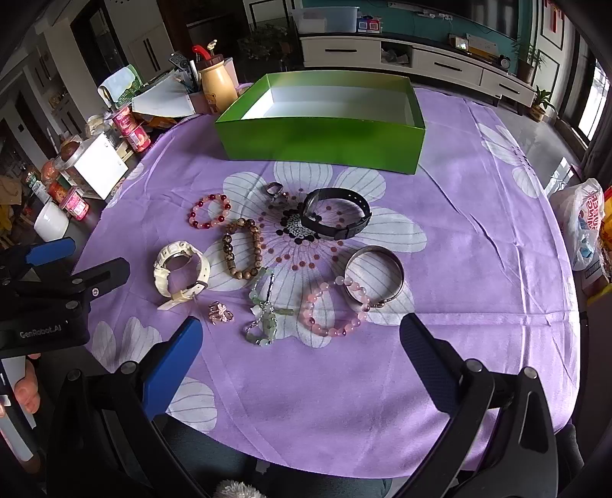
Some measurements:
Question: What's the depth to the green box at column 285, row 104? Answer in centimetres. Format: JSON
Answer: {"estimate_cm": 41.4}

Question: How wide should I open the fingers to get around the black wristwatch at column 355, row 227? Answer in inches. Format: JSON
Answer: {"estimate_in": 2.7}

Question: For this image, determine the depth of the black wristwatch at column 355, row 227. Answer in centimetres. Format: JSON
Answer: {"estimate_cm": 22.7}

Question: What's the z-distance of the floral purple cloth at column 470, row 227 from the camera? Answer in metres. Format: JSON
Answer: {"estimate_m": 0.228}

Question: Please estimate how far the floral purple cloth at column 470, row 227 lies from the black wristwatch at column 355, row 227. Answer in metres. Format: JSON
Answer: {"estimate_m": 0.148}

